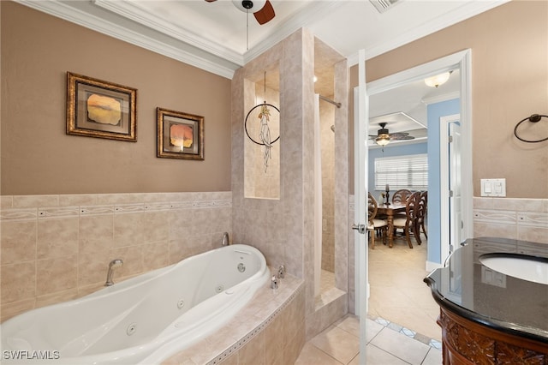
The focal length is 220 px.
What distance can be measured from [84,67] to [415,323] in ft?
11.2

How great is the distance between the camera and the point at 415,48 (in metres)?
1.86

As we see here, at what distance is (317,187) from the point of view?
2.04 meters

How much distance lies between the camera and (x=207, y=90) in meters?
2.38

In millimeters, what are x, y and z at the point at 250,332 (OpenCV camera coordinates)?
(-118, 753, 1116)

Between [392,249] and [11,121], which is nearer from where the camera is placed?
[11,121]

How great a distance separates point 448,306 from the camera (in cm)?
65

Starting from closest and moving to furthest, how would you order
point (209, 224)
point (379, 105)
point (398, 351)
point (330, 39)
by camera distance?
point (398, 351), point (330, 39), point (209, 224), point (379, 105)

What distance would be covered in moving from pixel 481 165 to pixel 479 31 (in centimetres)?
94

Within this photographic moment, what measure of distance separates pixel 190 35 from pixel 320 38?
3.82 ft

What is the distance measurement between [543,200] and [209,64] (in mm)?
2843

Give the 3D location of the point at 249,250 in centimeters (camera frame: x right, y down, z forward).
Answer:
(-23, 63, 208)

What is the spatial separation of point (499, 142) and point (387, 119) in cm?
322

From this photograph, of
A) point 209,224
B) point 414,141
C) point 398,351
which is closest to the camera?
point 398,351

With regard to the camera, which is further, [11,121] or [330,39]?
[330,39]

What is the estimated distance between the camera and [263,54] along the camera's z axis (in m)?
2.21

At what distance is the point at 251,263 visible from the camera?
2008 millimetres

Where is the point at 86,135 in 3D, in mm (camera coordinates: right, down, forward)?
(-1405, -349, 1666)

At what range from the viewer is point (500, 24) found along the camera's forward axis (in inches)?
58.2

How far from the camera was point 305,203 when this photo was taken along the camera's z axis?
1826 millimetres

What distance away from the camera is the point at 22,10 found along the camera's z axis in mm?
1461

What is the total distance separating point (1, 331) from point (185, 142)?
164cm

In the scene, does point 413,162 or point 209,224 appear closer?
point 209,224
